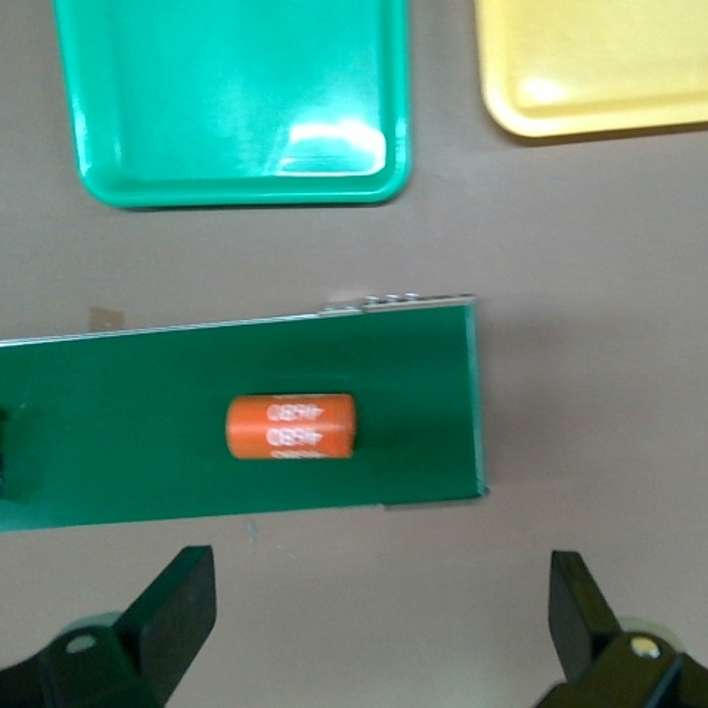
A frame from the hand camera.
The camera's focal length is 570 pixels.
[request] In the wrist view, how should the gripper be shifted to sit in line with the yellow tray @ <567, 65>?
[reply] right by 12.2 cm and up by 25.0 cm
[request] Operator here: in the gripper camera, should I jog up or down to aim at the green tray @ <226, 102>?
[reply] up
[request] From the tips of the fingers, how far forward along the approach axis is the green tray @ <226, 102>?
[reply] 30.8 cm
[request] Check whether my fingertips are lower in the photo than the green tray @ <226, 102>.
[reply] yes
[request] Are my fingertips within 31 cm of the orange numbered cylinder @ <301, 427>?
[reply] yes
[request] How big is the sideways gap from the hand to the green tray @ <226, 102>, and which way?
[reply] left by 14.2 cm
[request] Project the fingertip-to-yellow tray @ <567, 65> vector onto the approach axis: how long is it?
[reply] 30.0 cm
